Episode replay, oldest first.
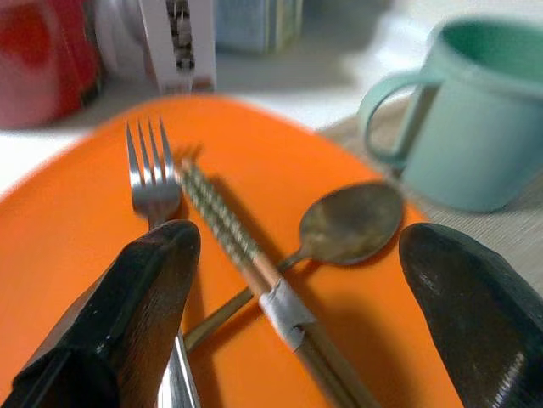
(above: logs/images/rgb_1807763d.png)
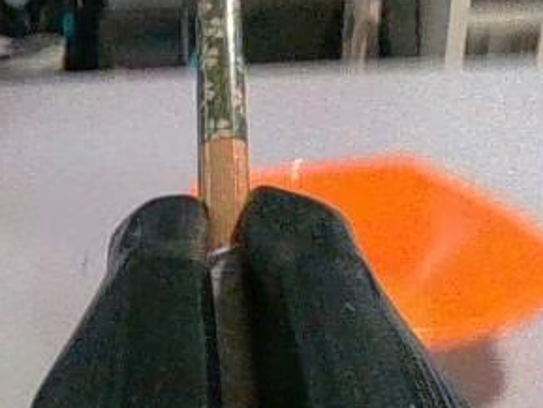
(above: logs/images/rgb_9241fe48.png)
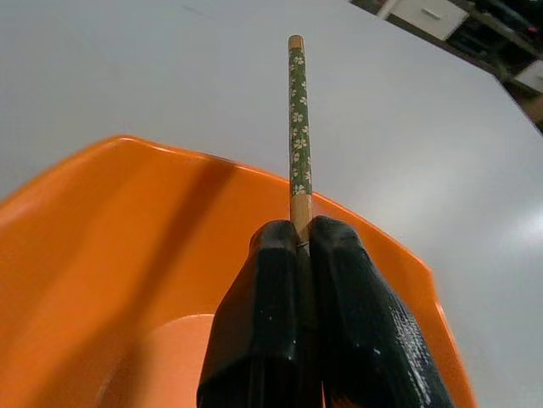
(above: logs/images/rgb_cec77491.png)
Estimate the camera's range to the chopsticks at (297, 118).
12.1 cm
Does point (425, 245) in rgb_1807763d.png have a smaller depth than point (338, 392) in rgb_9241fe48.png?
Nope
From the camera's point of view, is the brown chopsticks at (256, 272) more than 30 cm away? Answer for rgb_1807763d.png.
Nope
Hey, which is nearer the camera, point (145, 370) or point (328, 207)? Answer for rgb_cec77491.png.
Point (145, 370)
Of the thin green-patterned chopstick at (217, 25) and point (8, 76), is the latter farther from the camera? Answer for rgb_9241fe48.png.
Yep
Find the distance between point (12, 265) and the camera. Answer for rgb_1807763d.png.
16.3 cm
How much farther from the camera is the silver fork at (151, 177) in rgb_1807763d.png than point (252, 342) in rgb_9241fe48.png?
11.6 cm
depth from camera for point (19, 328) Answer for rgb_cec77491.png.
9.4 cm
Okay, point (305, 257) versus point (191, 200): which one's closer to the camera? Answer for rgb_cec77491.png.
Point (305, 257)
